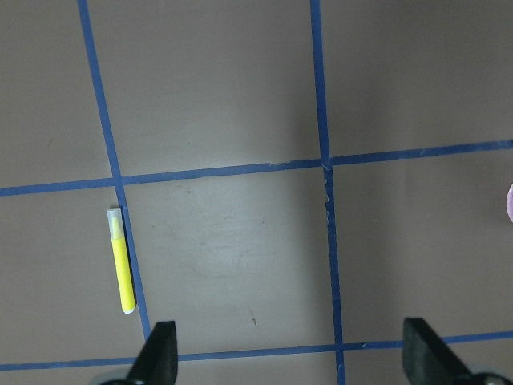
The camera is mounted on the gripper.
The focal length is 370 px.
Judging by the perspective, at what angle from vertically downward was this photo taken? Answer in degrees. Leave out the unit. 13
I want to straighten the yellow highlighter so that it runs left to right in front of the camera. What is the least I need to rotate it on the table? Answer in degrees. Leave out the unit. 86
